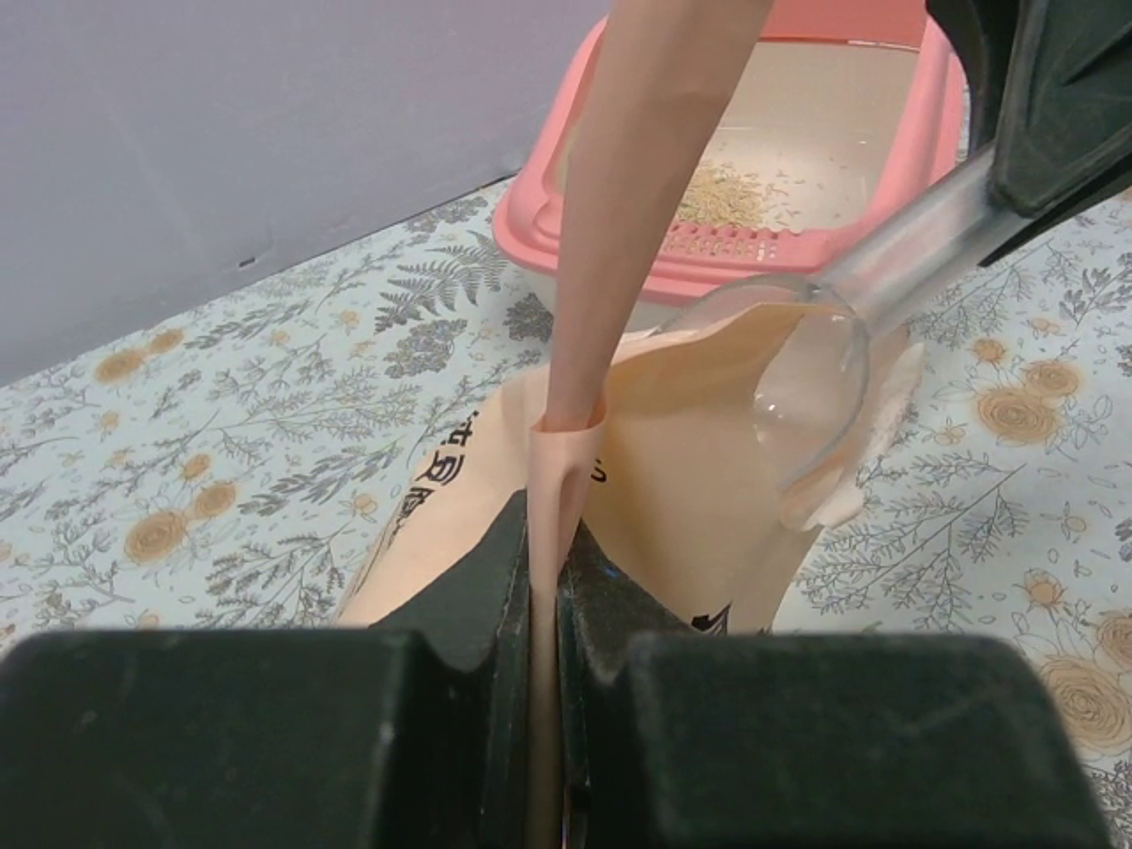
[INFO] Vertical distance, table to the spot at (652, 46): 30.6 centimeters
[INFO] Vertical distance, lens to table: 33.5 centimeters
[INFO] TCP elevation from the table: 21.3 centimeters
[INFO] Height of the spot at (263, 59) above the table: 15.4 centimeters
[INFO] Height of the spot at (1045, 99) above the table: 23.9 centimeters
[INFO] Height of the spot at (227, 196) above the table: 6.3 centimeters
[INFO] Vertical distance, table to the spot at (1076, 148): 23.2 centimeters
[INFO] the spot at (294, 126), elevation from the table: 9.8 centimeters
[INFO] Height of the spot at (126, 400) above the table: 0.0 centimeters
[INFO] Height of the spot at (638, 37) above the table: 30.6 centimeters
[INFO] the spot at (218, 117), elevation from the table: 12.5 centimeters
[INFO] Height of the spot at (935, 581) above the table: 0.0 centimeters
